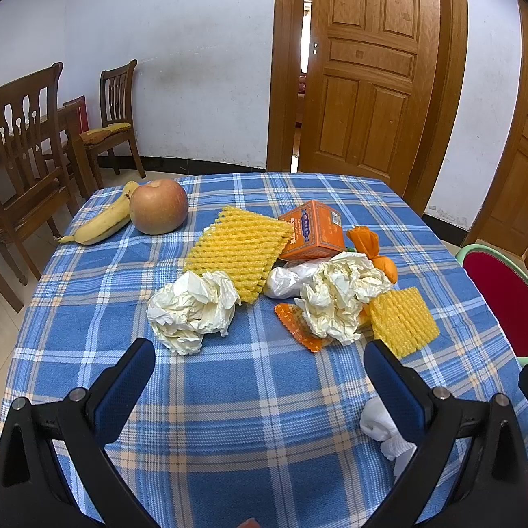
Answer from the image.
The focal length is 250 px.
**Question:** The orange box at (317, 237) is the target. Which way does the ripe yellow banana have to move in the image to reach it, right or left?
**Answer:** right

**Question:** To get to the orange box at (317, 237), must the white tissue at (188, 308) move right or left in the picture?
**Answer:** right

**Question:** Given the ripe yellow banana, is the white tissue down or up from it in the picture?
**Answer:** down

